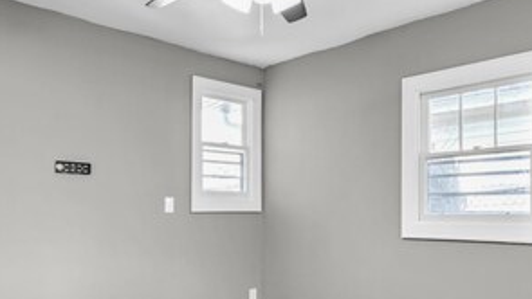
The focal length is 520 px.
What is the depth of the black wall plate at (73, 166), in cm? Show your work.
Edges: (53, 166), (92, 169)
True span ~ 27.4 cm
Apparent span = sqrt((92 - 53)**2 + (169 - 166)**2) = 39 px
Distance = focal length * true span / apparent span = 520 * 27.4 / 39 = 365.3 cm
